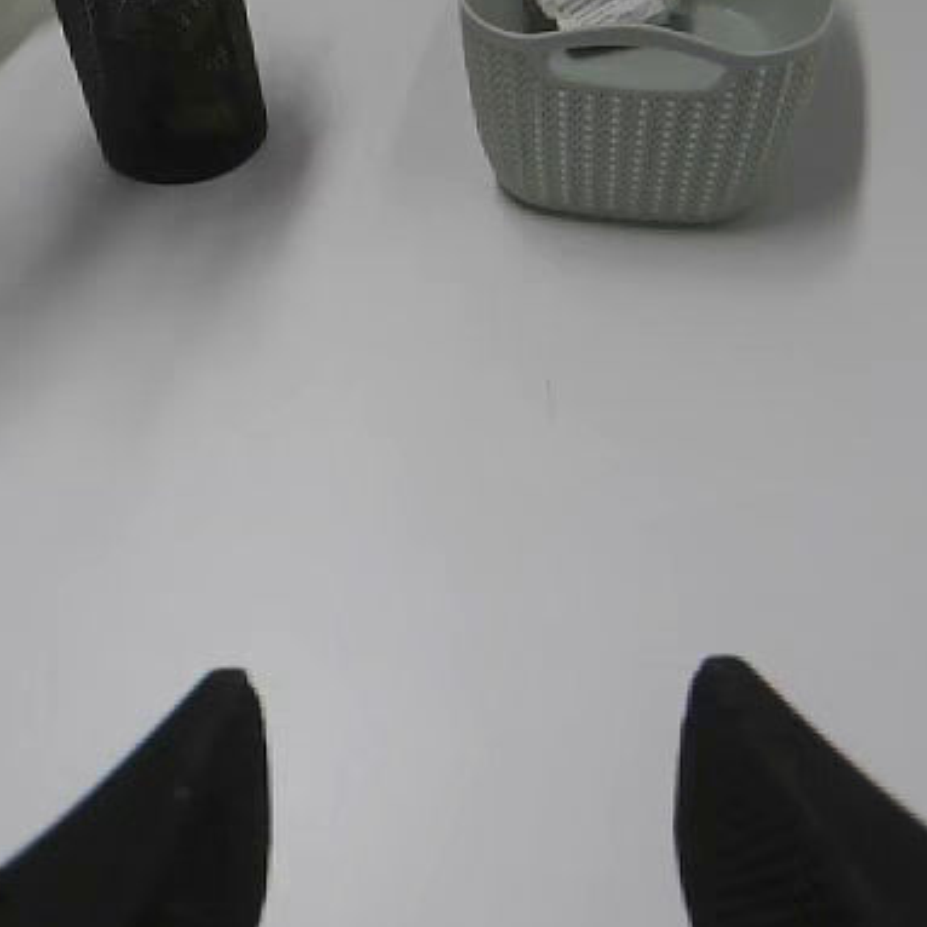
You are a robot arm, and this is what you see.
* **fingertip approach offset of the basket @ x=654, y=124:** 38 cm
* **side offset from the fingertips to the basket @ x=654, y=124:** 8 cm to the right
